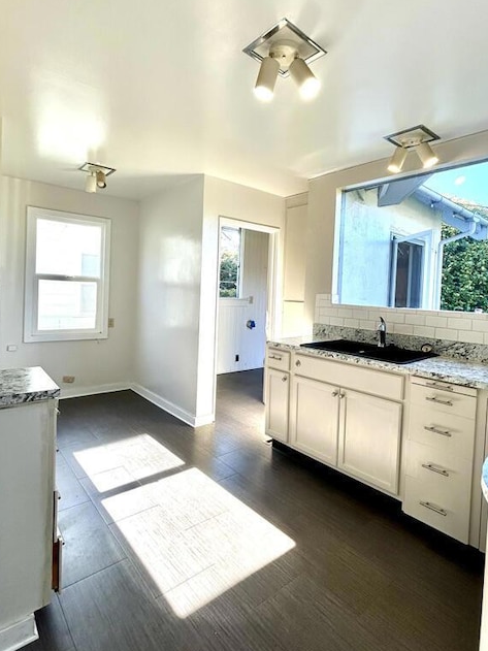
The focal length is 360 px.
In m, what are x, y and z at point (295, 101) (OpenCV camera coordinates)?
(0.30, -1.29, 1.99)

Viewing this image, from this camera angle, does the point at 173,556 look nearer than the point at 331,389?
Yes

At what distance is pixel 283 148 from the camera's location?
267 cm

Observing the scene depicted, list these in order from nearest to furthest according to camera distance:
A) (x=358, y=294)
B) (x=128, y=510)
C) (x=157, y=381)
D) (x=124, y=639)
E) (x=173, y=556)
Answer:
(x=124, y=639), (x=173, y=556), (x=128, y=510), (x=358, y=294), (x=157, y=381)

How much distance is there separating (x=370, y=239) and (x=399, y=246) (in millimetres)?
269

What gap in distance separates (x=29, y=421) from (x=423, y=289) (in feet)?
8.37

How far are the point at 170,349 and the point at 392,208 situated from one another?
2633 mm

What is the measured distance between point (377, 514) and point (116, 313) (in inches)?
148

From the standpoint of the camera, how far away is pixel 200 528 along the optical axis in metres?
2.13

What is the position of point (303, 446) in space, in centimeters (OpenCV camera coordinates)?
(47, 90, 281)

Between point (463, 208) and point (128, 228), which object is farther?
point (128, 228)

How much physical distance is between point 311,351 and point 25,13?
233cm

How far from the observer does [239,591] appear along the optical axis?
1.70 meters

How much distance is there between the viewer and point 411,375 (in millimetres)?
2076

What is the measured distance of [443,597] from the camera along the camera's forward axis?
165 cm

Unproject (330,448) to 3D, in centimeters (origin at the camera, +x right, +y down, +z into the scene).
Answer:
(63, 86, 260)

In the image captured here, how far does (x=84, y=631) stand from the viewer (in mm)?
1554

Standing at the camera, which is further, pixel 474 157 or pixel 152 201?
pixel 152 201

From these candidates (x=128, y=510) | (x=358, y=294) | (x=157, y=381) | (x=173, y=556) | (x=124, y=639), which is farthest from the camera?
(x=157, y=381)

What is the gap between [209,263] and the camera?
3526mm

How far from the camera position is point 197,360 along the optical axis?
3586 mm

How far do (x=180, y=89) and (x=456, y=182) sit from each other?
77.5 inches

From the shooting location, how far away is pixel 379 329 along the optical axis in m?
2.75
